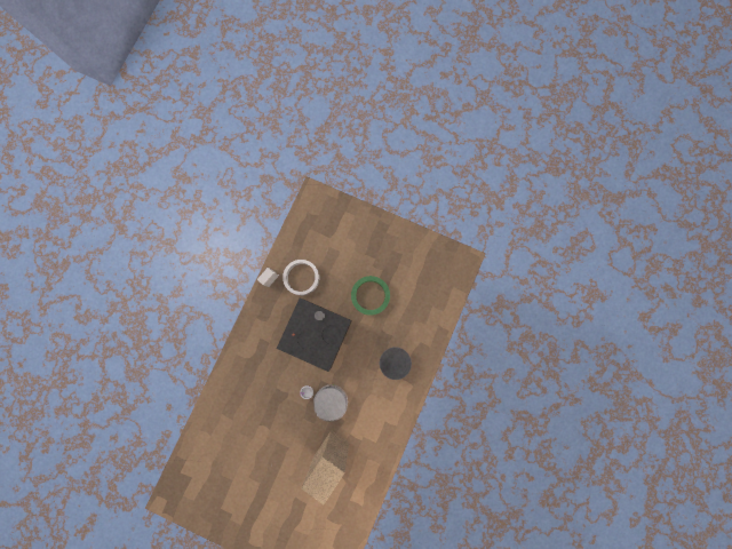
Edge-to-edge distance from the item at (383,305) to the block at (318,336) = 1.2 inches
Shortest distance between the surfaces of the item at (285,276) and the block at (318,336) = 0.4 inches
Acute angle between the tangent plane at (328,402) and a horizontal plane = 0 deg
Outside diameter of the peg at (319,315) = 0.9 inches
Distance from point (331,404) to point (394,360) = 7.5 inches
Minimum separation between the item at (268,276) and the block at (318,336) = 3.7 inches
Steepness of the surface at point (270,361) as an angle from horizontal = 0 deg
